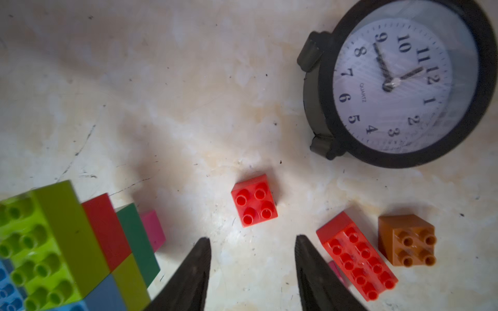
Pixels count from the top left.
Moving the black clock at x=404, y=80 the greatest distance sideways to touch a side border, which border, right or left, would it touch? Left.
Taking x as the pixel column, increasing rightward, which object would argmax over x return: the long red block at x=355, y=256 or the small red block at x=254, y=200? The long red block.
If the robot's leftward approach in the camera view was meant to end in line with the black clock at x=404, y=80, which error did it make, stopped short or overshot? Overshot.
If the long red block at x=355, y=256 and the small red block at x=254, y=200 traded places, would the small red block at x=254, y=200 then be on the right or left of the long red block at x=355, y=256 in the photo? Right.
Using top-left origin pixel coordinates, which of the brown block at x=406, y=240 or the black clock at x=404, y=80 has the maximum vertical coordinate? The brown block.
